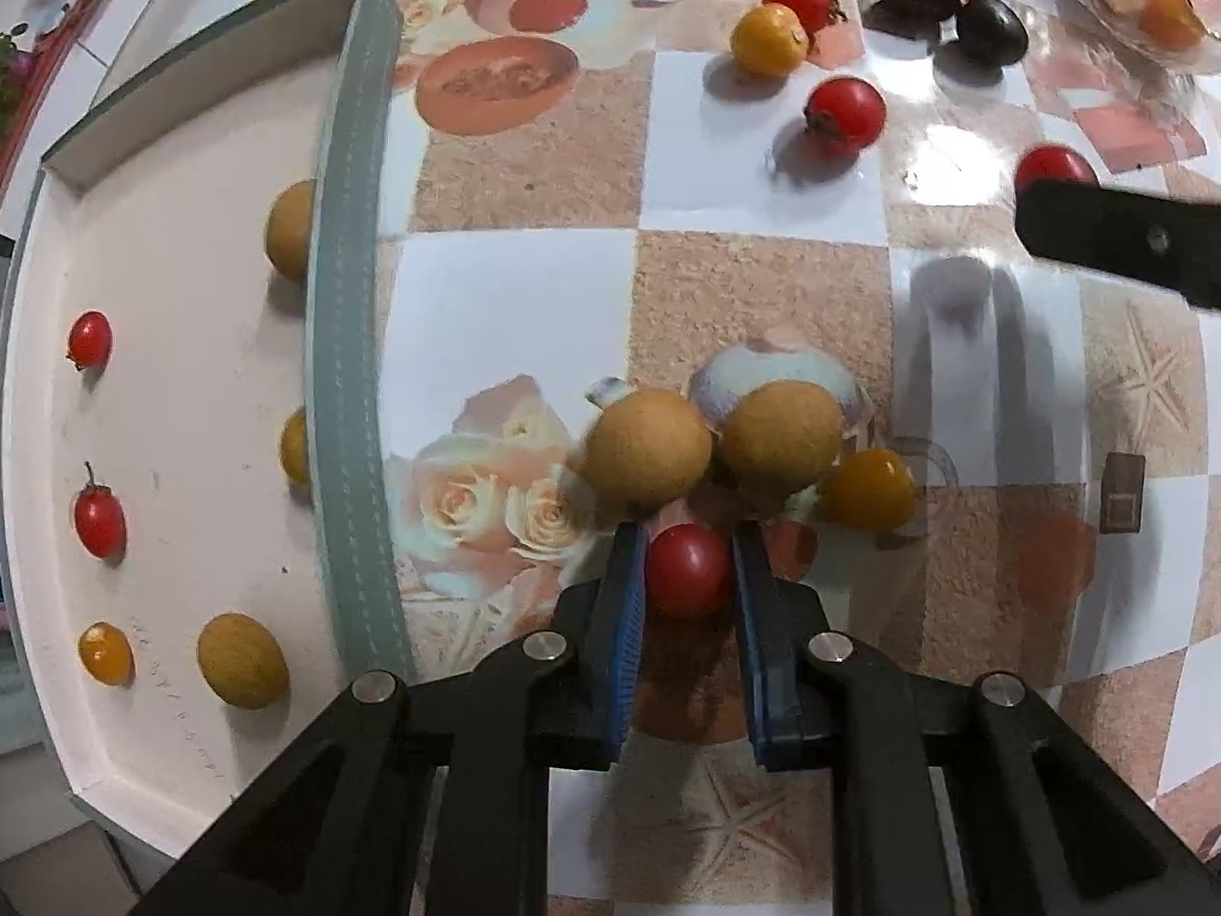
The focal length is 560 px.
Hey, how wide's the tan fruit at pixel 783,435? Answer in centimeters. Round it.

From the image, the width of the tan fruit at pixel 783,435 is estimated at 3 cm.

